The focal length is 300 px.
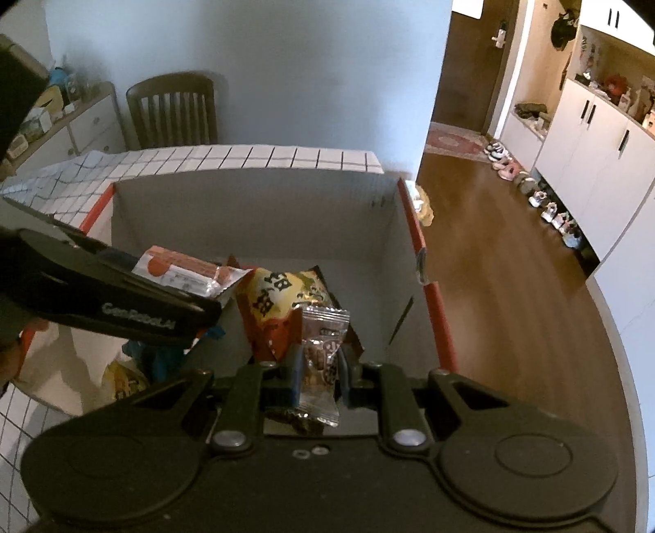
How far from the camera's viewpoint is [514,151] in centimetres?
201.9

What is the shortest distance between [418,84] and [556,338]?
1.232 m

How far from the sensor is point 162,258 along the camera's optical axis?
0.625ft

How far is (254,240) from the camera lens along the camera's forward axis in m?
0.299

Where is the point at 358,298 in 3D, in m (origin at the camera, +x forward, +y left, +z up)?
(0.290, -0.035, -0.018)

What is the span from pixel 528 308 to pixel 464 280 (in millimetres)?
361

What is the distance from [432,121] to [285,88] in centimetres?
196.2

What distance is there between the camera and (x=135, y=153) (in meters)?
0.480

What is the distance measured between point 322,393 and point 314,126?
110.7cm

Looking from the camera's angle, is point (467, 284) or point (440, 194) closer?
point (467, 284)

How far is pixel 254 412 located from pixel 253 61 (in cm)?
113.2

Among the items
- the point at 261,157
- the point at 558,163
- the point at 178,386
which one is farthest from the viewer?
the point at 558,163

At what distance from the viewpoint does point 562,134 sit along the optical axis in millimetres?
1377

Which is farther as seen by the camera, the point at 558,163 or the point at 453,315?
the point at 558,163

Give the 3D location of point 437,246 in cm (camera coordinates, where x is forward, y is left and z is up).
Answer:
(142.2, -56.9, 16.2)

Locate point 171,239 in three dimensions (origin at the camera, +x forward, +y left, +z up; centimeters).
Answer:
(29.2, 15.8, 4.2)

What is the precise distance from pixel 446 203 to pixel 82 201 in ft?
5.701

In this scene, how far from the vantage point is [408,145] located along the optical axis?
1.084 metres

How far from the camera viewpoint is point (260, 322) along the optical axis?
198mm

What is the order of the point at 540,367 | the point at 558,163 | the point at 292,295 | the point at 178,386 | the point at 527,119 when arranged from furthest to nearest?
the point at 527,119
the point at 558,163
the point at 540,367
the point at 292,295
the point at 178,386

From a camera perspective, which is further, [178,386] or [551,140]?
[551,140]

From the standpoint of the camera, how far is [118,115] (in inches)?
36.95

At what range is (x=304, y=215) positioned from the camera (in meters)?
0.276
